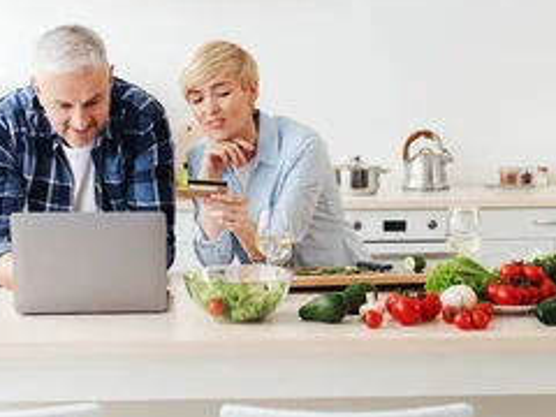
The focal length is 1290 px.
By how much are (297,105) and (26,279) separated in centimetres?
300

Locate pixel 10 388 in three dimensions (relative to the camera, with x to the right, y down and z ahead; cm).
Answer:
(-56, 38, 278)

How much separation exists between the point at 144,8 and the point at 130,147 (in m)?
2.48

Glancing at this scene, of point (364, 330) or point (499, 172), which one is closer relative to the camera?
point (364, 330)

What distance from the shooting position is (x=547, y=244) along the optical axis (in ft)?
17.3

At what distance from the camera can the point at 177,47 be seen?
574 cm

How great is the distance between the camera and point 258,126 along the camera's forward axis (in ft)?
11.6

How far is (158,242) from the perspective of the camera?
2.89m

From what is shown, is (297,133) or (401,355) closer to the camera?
(401,355)

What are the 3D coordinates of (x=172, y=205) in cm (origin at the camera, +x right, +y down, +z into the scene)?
(-28, -1, 345)

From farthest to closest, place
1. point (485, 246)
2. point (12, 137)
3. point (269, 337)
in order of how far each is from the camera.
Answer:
1. point (485, 246)
2. point (12, 137)
3. point (269, 337)

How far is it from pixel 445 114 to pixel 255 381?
3308 millimetres

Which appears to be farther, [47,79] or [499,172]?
[499,172]

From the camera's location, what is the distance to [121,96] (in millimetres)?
3361

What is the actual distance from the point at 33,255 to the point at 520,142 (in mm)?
3394

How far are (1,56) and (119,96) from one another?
2513mm

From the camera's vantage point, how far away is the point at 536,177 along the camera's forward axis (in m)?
5.80

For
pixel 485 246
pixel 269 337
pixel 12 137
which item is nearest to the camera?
pixel 269 337

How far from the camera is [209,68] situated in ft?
10.9

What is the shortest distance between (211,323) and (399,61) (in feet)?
10.3

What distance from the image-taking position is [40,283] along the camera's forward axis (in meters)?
2.94

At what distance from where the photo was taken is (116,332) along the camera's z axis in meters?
2.77

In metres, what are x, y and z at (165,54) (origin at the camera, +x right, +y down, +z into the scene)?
(-0.49, -0.68, 5.74)
